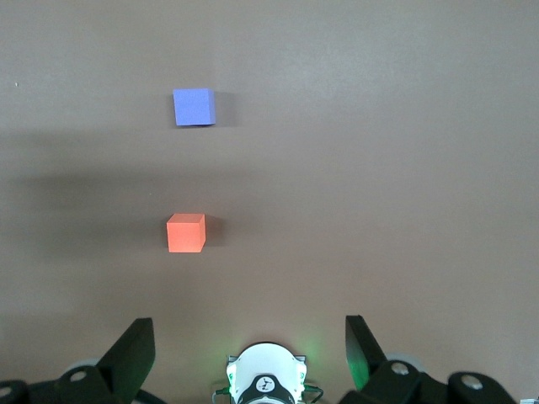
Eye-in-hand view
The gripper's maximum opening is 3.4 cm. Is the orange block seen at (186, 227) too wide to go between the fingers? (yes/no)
yes
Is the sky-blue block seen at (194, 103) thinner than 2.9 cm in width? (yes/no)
no
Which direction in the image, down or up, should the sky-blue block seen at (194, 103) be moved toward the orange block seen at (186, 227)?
down
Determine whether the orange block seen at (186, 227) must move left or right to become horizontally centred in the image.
right
